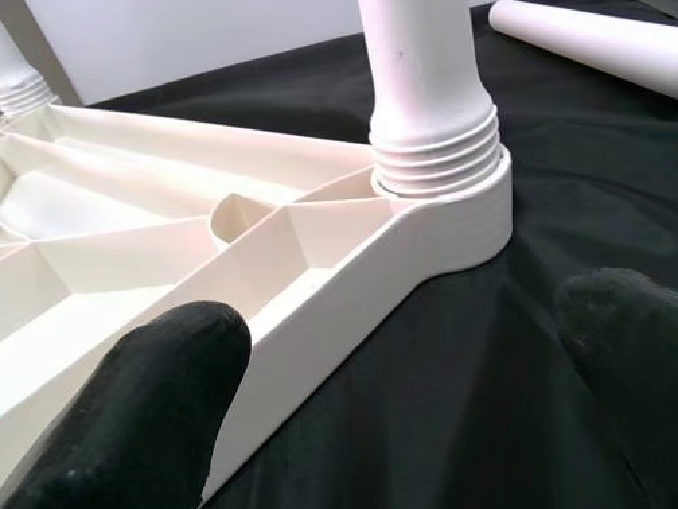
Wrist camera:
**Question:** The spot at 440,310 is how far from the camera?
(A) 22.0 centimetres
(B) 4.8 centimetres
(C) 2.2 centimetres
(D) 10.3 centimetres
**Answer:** A

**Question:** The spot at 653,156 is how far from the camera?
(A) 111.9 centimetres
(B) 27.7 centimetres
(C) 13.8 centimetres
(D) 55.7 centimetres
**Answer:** B

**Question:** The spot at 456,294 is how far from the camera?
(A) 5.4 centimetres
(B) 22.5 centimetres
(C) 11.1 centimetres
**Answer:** B

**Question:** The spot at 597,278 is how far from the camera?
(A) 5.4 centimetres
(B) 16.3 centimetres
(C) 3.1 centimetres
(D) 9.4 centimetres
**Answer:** D

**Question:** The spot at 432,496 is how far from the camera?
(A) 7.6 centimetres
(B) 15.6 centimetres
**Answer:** B

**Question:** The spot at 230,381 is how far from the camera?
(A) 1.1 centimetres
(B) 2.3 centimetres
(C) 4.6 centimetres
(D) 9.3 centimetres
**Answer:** D

